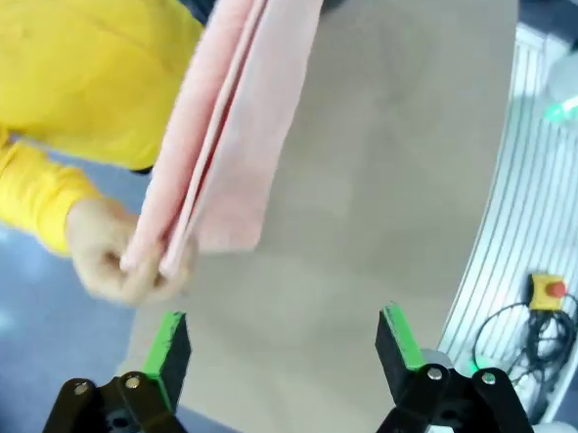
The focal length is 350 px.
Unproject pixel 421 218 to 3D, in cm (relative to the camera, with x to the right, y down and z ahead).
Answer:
(23.8, 0.3, 61.2)

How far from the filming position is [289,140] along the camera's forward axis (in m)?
0.651

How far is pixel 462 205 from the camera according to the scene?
599mm

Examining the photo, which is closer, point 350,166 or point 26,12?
point 26,12

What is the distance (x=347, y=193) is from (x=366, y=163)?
0.064 metres

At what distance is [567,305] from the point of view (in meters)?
0.679

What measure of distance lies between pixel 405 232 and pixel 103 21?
0.599m

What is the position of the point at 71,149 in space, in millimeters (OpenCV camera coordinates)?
(-390, -123, 549)

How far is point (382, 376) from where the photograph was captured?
24.40 inches

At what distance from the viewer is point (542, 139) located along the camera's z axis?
0.695m

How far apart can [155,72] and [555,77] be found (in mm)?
895

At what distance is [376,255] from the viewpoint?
62.5 centimetres

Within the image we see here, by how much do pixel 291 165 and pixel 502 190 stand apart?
1.610 feet

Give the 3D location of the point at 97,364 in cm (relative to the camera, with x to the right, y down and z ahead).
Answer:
(-110.1, 84.7, 171.4)

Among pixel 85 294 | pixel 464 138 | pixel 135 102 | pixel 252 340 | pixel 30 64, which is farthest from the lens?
pixel 85 294

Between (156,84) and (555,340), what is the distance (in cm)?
106.3

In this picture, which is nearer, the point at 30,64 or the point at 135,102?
the point at 30,64

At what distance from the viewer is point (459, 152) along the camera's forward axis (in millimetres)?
600

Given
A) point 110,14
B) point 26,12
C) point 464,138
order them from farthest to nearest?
1. point 464,138
2. point 110,14
3. point 26,12

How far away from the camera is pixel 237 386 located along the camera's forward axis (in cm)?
66.7

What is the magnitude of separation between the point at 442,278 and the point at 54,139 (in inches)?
28.27

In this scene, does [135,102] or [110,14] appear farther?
[135,102]

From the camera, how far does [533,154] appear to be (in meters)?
0.700
